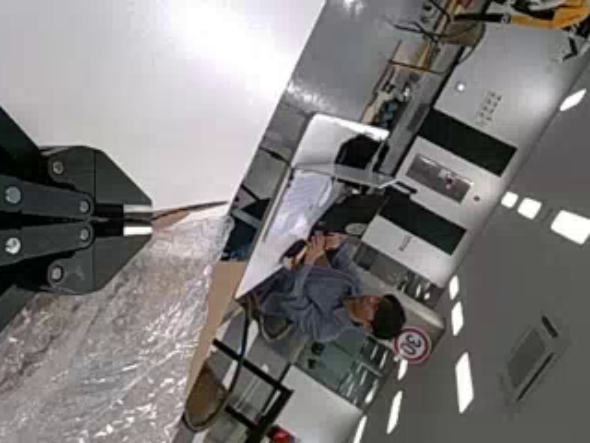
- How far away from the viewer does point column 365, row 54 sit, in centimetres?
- 347.6 centimetres.
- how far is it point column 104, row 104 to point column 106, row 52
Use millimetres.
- 37 millimetres.
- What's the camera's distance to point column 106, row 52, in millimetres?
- 268 millimetres.
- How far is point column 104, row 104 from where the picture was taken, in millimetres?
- 289 millimetres.
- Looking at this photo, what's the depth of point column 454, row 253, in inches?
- 404.3 inches.
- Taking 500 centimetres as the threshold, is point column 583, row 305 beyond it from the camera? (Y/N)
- N.
